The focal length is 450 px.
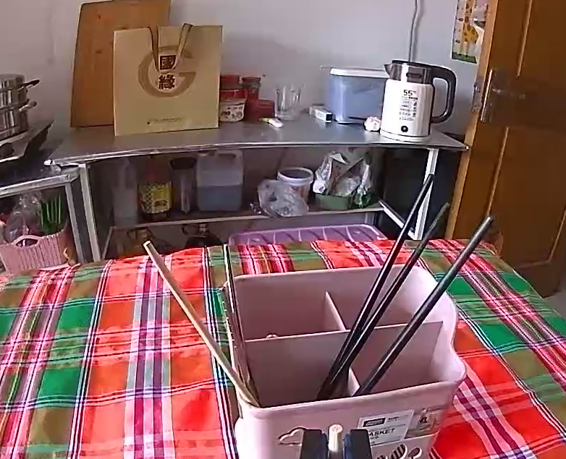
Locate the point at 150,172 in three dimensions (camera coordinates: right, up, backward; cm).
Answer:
(-44.7, 20.5, -145.7)

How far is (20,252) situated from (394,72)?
3.831 ft

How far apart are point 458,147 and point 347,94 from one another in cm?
39.7

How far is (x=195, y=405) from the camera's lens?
0.362m

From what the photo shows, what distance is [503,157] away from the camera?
1.392 meters

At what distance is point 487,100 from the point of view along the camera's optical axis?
126.9cm

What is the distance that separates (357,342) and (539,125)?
147.8 cm

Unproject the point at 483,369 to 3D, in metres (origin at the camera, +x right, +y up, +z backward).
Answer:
(0.208, -0.140, -0.412)

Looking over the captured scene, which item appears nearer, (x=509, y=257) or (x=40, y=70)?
(x=40, y=70)

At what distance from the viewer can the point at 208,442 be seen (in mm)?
329

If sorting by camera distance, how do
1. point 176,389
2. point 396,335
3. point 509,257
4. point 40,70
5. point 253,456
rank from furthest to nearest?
point 509,257 → point 40,70 → point 176,389 → point 396,335 → point 253,456

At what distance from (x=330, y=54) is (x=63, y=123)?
0.974m

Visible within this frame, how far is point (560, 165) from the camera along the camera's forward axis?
1509 mm

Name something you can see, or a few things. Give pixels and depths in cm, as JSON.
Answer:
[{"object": "tablecloth", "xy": [55, 400], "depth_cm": 35.9}, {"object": "pink divided basket", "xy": [344, 400], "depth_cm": 24.0}]

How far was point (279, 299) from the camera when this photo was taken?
0.311 meters

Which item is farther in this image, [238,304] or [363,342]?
[238,304]

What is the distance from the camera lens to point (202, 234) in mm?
1626

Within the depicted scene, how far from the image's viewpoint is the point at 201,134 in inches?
49.68
